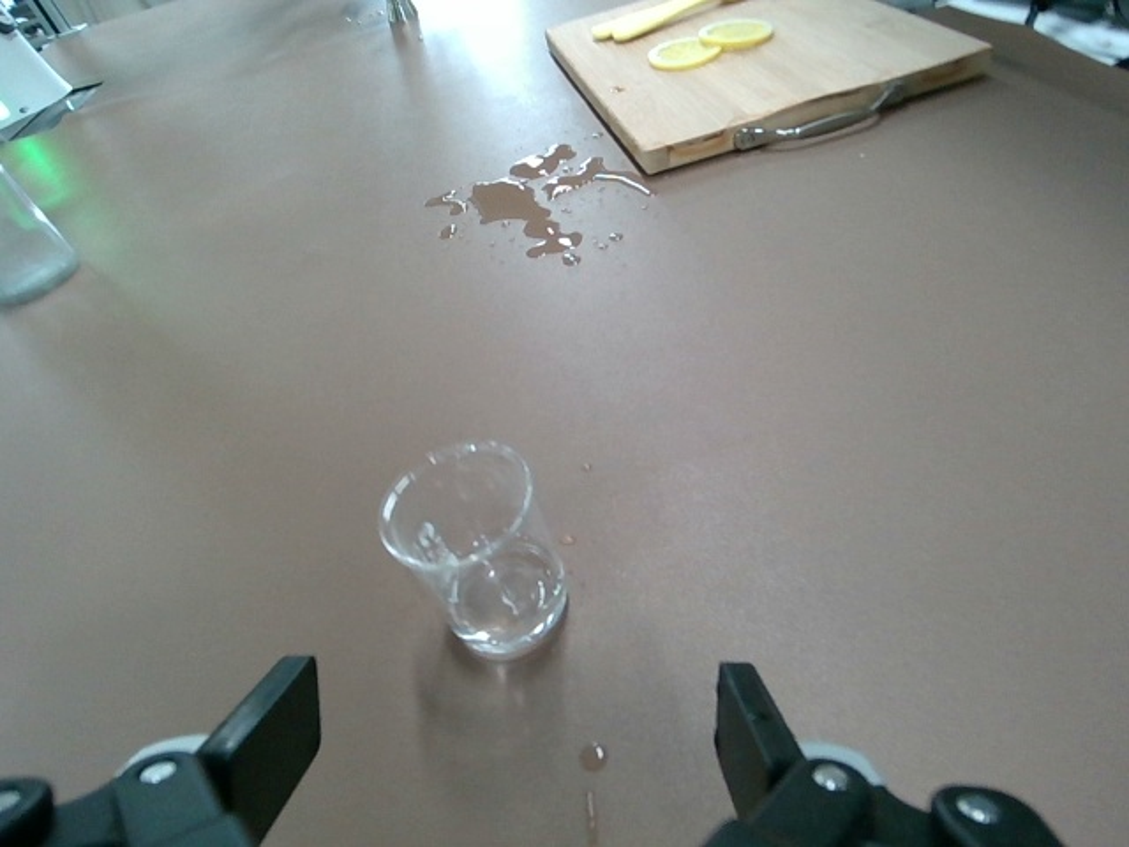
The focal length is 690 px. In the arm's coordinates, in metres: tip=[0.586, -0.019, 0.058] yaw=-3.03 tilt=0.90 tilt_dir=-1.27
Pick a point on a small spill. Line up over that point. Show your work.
Small spill: pixel (593, 757)
Spot straight below the gripper: (577, 754)
Gap right in the picture: about 0.005 m
Gap up in the picture: about -0.002 m
Picture right, in the arm's axes = (cos(yaw), sin(yaw)) = (cos(-3.03), sin(-3.03)) = (-0.994, -0.111)
Picture up, in the arm's axes = (-sin(yaw), cos(yaw)) = (0.111, -0.994)
Move = gap right * picture right + gap up * picture up = 0.005 * (-0.994, -0.111) + (-0.002) * (0.111, -0.994) = (-0.005, 0.001) m
Goal = tip + move = (0.586, -0.019) + (-0.005, 0.001) = (0.581, -0.018) m
Distance to move = sqrt((-0.005)^2 + 0.001^2) = 0.005 m
Lined up before moving (within 0.02 m)? 0.005 < 0.02, so yes
